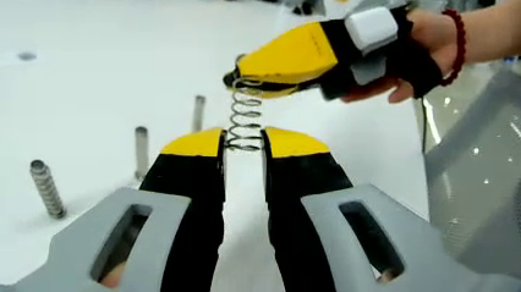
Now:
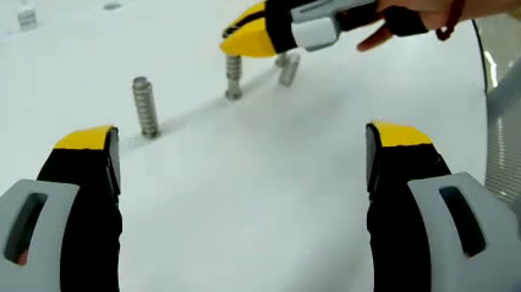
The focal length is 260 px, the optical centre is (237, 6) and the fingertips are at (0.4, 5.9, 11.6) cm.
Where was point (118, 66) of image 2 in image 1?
[23, 131]
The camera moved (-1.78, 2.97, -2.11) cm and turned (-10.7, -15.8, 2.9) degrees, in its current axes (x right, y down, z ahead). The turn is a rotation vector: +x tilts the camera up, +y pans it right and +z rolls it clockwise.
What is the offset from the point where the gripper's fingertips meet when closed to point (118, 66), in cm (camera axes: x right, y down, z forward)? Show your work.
In image 1: (23, 131)
Lens distortion: too large to triangulate
Depth: about 28.4 cm
Right of the camera: about -14.5 cm
Down from the camera: about 7.3 cm
Offset = (right, down, depth) - fingertips = (-14.5, 7.3, 28.4) - (0.4, 5.9, 11.6) = (-14.9, 1.4, 16.8) cm
Between the fingers? no
